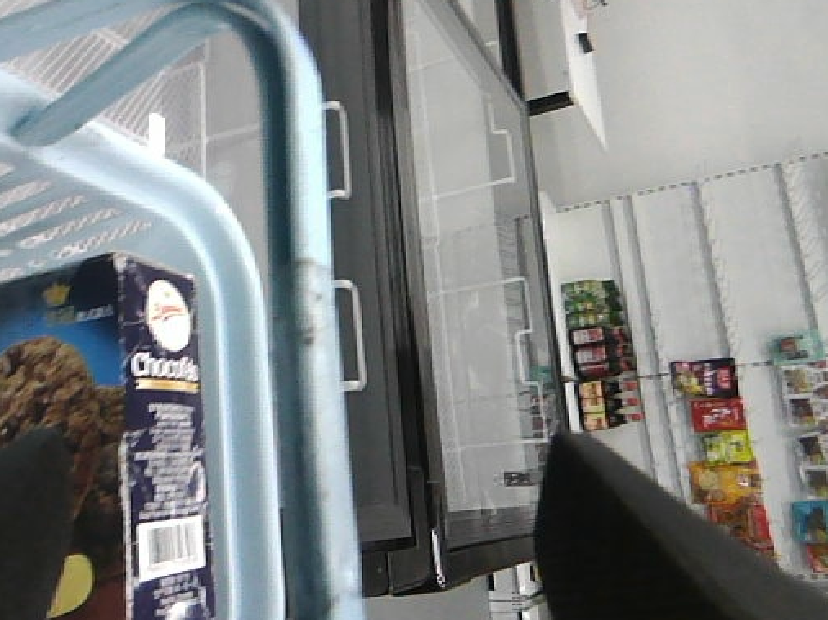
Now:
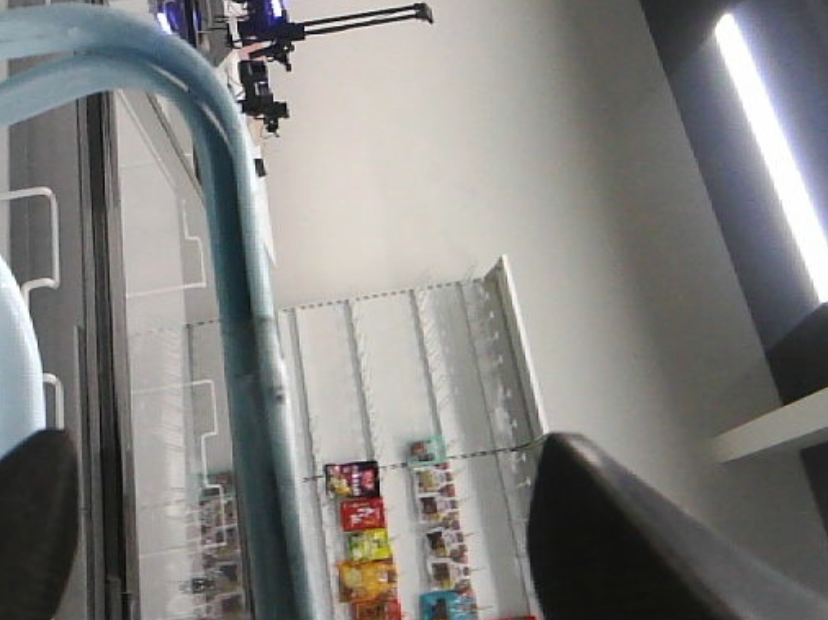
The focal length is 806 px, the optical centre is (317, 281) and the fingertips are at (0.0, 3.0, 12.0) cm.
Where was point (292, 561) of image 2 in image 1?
[309, 497]
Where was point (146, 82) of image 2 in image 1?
[230, 22]
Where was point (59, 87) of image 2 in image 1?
[176, 38]
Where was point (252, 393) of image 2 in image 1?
[286, 335]
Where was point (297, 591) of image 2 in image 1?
[311, 526]
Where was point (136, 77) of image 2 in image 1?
[225, 20]
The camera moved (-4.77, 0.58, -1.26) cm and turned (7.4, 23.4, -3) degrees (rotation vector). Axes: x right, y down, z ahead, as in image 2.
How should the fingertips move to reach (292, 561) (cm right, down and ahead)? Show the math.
In image 1: (309, 497)
Lens distortion: small
With the camera's turn undone = (309, 497) rotated by (-7.4, -23.4, 3) degrees = (-68, 633)
Disparity in x = -68 − 292 = -360 px
Pixels from centre = -68 − 317 = -385 px
Depth = (focal length × move right − pixels from centre × move ahead) ÷ disparity = (806 × (-4.77) − (-385) × (-1.26)) ÷ (-360) = (-3844.62 − 485.1) ÷ (-360) = -4329.72 ÷ (-360) = 12.0 cm
Right of the camera = (x − centre x) × depth ÷ focal length = (292 − 317) × 12.0 ÷ 806 = -0.4 cm
Down from the camera = (y − centre y) × depth ÷ focal length = (561 − 281) × 12.0 ÷ 806 = 4.2 cm
Offset = (right, down, depth) − fingertips = (-0.4, 4.2, 12.0) − (0.0, 3.0, 12.0) = (-0.4, 1.2, 0.0) cm
Between the fingers? maybe
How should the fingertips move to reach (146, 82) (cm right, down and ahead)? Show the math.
In image 1: (230, 22)
Lens distortion: small
With the camera's turn undone = (230, 22) rotated by (-7.4, -23.4, 3) degrees = (-117, 94)
Disparity in x = -117 − 146 = -263 px
Pixels from centre = -117 − 317 = -434 px
Depth = (focal length × move right − pixels from centre × move ahead) ÷ disparity = (806 × (-4.77) − (-434) × (-1.26)) ÷ (-263) = (-3844.62 − 546.84) ÷ (-263) = -4391.46 ÷ (-263) = 16.7 cm
Right of the camera = (x − centre x) × depth ÷ focal length = (146 − 317) × 16.7 ÷ 806 = -3.5 cm
Down from the camera = (y − centre y) × depth ÷ focal length = (82 − 281) × 16.7 ÷ 806 = -4.1 cm
Offset = (right, down, depth) − fingertips = (-3.5, -4.1, 16.7) − (0.0, 3.0, 12.0) = (-3.5, -7.1, 4.7) cm
Between the fingers? no
